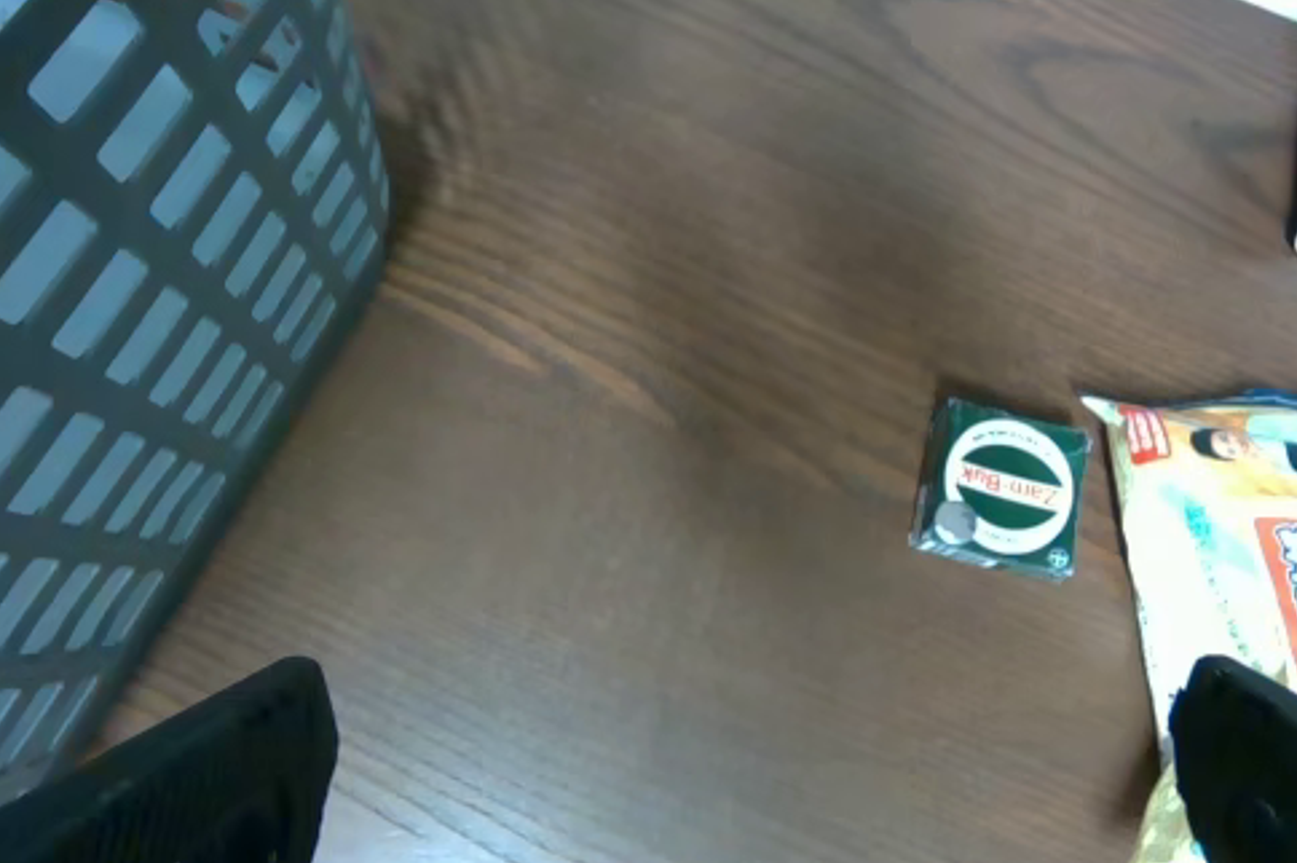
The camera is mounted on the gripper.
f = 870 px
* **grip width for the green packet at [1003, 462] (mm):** 65
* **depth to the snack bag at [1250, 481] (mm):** 338
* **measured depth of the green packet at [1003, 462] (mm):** 358
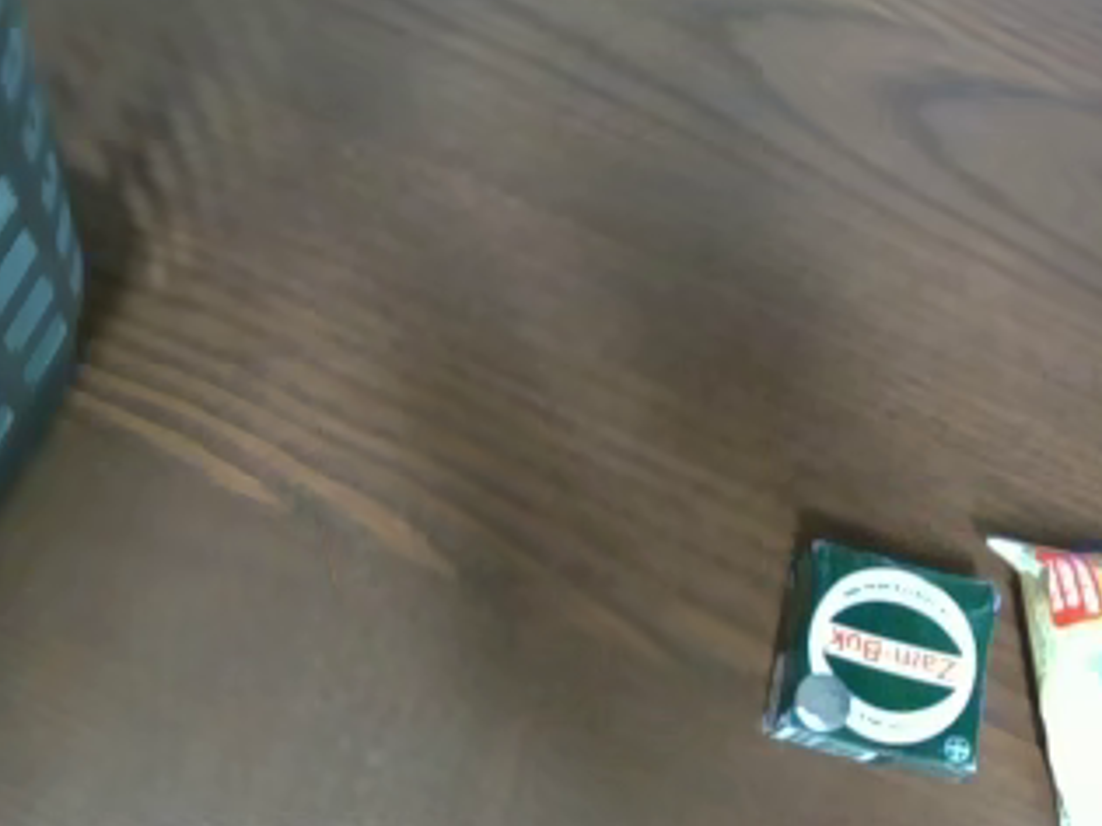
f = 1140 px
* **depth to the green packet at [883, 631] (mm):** 358
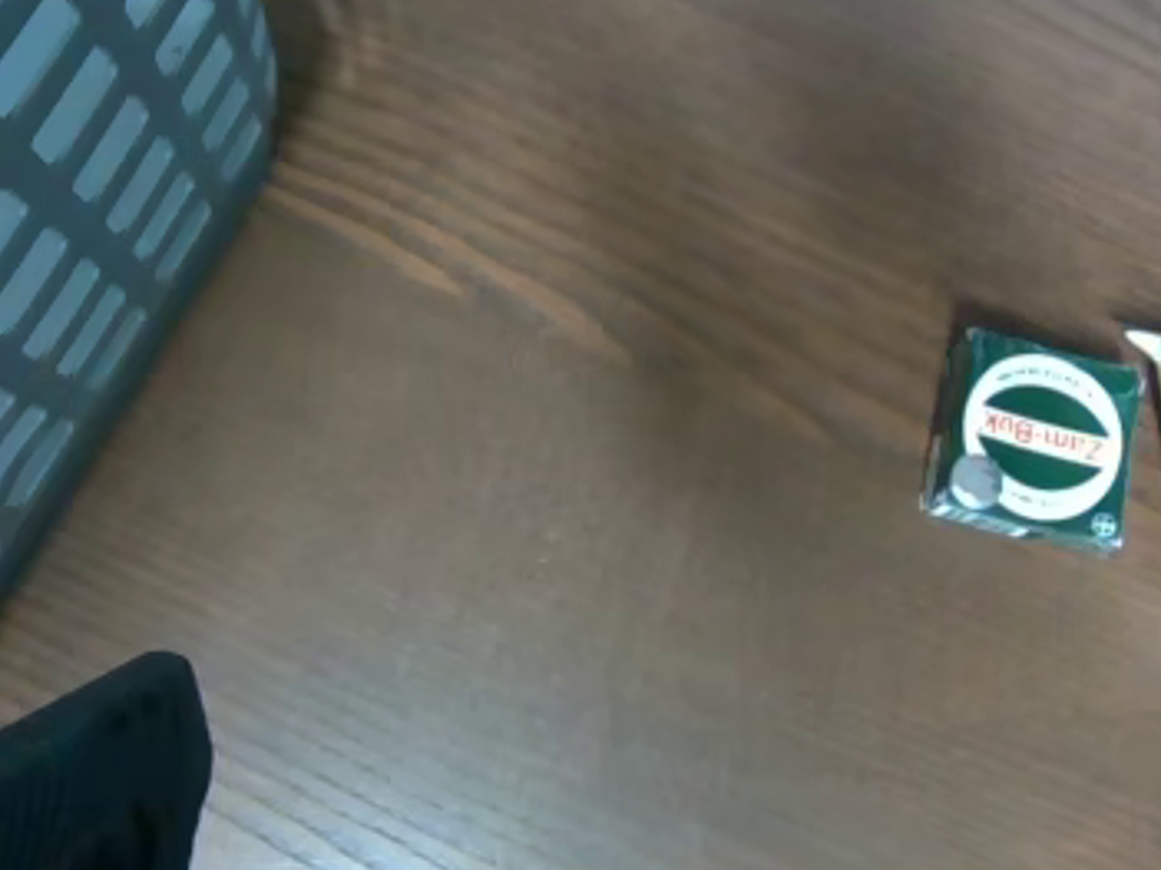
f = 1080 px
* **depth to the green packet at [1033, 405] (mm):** 359
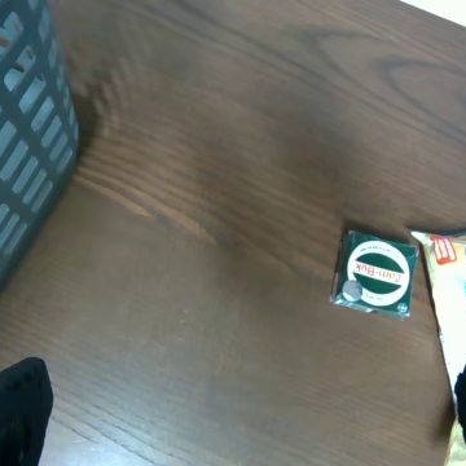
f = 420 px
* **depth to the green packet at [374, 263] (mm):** 358
